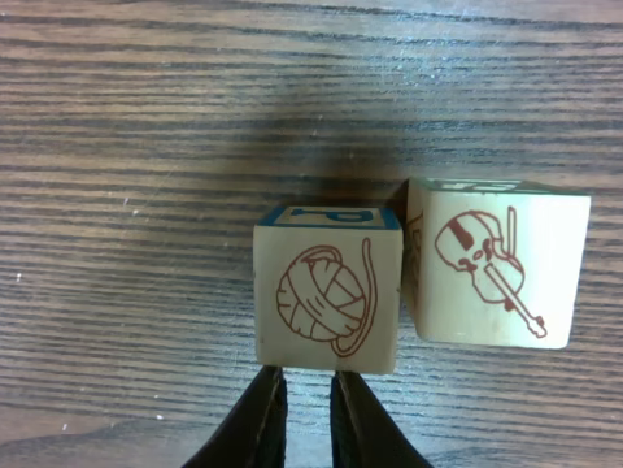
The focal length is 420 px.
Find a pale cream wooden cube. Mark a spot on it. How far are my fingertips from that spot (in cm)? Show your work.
Where the fingertips would meet: at (305, 387), depth ≈ 9.5 cm
Pale cream wooden cube: at (326, 248), depth ≈ 8.0 cm
Ahead = object depth - fingertip depth = 8.0 - 9.5 = -1.5 cm
Right of the fingertips ≈ 0.4 cm
Down from the fingertips ≈ -3.2 cm
Distance = √(ahead² + right² + down²) = √((-1.5)² + 0.4² + (-3.2)²) = 3.6 cm
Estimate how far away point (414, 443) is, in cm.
12.2
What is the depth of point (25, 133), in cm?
11.5
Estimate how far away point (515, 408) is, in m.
0.117
